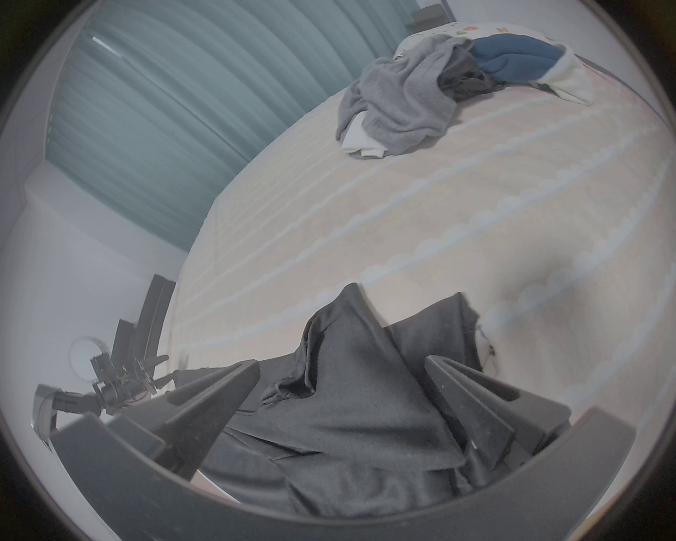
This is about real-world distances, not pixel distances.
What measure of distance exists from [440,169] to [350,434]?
0.919 feet

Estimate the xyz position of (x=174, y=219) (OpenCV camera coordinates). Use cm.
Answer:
(-190.3, -59.2, 162.6)

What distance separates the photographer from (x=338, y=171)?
0.297m

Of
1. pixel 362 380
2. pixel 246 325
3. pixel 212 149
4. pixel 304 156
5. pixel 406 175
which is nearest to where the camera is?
pixel 362 380

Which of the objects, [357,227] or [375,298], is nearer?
[375,298]

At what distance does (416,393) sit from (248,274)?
0.317 metres

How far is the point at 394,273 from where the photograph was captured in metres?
0.164

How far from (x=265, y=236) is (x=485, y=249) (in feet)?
1.147

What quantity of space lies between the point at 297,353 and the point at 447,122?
1.165 ft

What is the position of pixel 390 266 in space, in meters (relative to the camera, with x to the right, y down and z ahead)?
(0.049, -0.004, 0.169)

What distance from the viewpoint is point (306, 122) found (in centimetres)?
68.5

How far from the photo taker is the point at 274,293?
0.823ft

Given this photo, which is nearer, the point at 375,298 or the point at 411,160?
the point at 375,298

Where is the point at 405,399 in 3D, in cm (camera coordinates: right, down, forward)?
(4.8, 9.2, 11.0)

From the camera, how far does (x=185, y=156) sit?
3.624ft

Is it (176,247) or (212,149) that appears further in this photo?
(176,247)

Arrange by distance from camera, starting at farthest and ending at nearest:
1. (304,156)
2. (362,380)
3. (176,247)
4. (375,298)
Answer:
1. (176,247)
2. (304,156)
3. (375,298)
4. (362,380)

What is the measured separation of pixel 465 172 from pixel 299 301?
243 mm

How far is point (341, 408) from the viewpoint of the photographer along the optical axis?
0.129 meters

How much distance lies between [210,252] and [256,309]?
1.627 ft

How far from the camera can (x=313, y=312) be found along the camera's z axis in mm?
197

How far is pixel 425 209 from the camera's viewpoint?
172 mm

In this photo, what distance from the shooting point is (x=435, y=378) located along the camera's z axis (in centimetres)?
7.8
